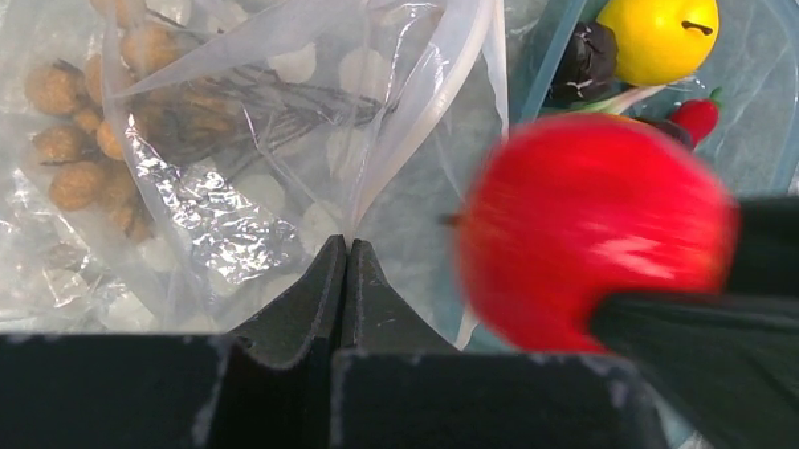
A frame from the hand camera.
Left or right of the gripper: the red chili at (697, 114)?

right

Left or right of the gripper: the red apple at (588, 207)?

right

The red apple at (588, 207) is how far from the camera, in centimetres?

about 13.2 centimetres

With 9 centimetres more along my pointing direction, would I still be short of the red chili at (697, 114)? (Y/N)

Y

